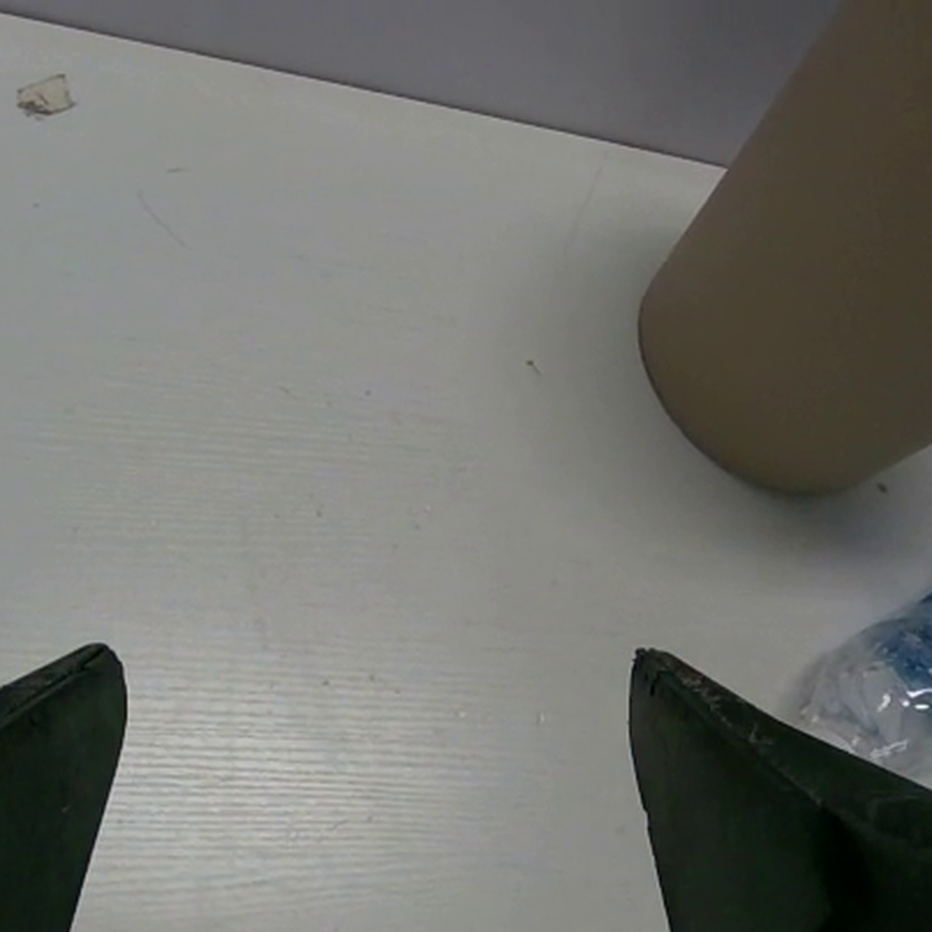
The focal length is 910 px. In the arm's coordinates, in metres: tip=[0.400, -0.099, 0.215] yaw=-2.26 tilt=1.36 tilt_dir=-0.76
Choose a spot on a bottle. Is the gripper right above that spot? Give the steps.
Bottle: pixel (914, 692)
Going straight down, the gripper lands at: (219, 853)
Gap right in the image ≈ 0.275 m
Gap up in the image ≈ 0.069 m
Image right, in the arm's axes = (cos(yaw), sin(yaw)) = (cos(-2.26), sin(-2.26)) = (-0.636, -0.772)
Image up, in the arm's axes = (-sin(yaw), cos(yaw)) = (0.772, -0.636)
Move = gap right * image right + gap up * image up = 0.275 * (-0.636, -0.772) + 0.069 * (0.772, -0.636) = (-0.122, -0.256) m
Target = tip + move = (0.400, -0.099) + (-0.122, -0.256) = (0.278, -0.355) m
Length of the move = sqrt((-0.122)^2 + (-0.256)^2) = 0.284 m
Lined up (within 0.02 m)? 0.284 >= 0.02, so no
